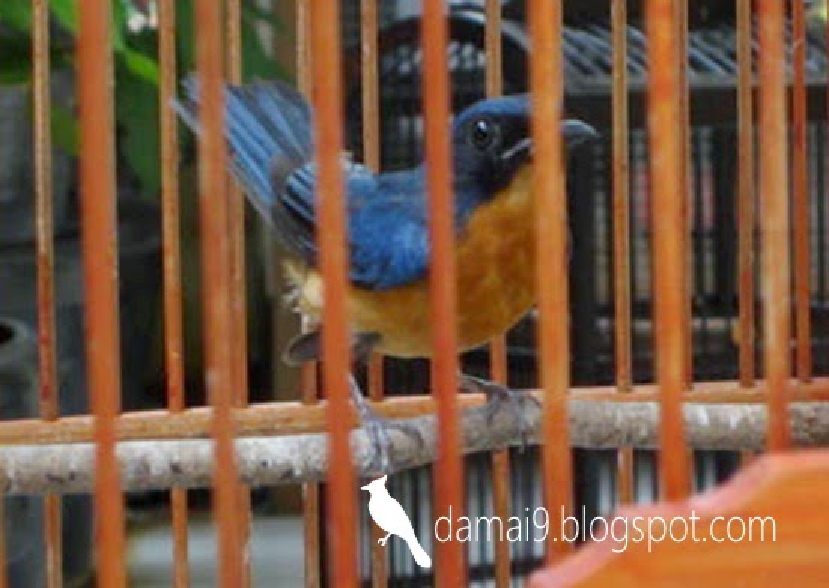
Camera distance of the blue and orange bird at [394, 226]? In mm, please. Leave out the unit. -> 873
